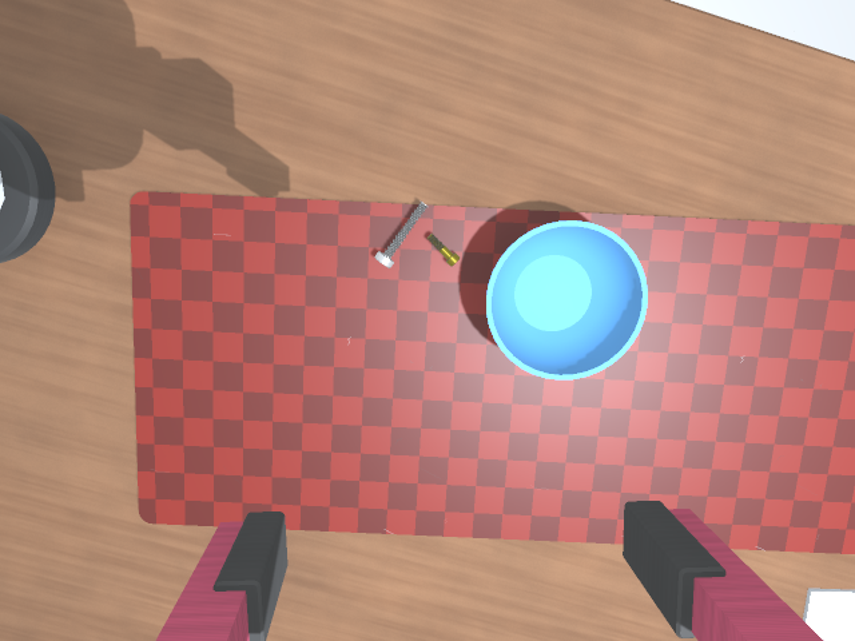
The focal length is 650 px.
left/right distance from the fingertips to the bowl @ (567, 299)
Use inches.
Something like 3.6 inches right.
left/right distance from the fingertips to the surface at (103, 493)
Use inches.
Something like 7.7 inches left.
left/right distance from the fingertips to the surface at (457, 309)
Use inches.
Something like 1.1 inches right.
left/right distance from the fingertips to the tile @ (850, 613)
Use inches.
Something like 11.4 inches right.
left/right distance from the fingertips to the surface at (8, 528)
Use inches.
Something like 10.2 inches left.
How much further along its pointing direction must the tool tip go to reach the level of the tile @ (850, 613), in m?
Something like 0.266 metres.
